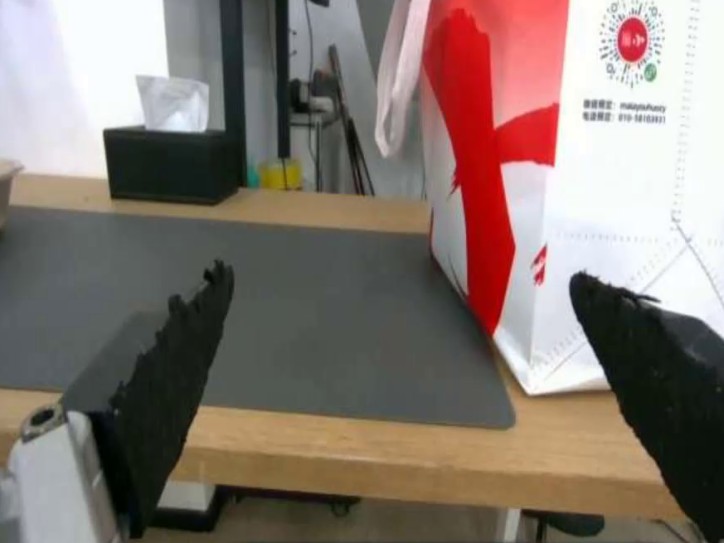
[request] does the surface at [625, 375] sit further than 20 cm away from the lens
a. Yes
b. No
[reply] b
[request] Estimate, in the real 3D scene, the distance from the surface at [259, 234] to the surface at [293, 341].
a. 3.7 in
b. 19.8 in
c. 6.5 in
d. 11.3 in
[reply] d
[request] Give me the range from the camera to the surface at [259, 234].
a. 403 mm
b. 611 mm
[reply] b
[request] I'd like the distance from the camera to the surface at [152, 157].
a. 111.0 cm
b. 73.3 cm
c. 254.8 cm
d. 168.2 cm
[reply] b
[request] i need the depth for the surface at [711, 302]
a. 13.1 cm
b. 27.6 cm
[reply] b
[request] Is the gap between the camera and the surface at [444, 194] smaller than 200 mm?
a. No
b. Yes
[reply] a
